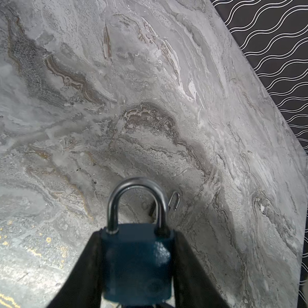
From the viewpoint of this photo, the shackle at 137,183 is 8.5 cm away.
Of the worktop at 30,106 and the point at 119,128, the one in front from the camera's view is the worktop at 30,106.
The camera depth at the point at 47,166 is 19.8 cm.
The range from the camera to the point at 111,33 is 25.2 cm.
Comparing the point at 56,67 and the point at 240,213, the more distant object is the point at 240,213.
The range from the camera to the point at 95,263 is 6.9 cm.
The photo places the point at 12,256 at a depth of 17.8 cm.
